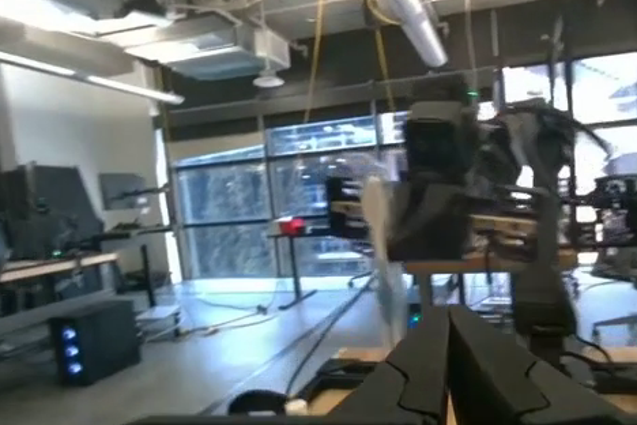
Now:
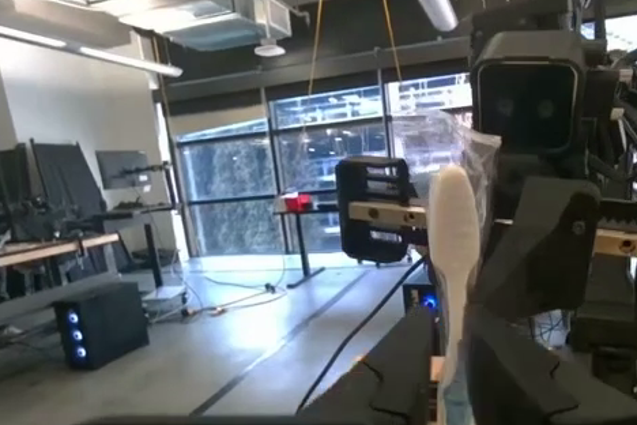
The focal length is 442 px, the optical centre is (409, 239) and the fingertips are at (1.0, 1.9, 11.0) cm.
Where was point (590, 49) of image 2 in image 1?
[466, 113]
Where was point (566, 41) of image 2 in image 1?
[452, 109]
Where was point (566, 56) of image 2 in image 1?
[450, 118]
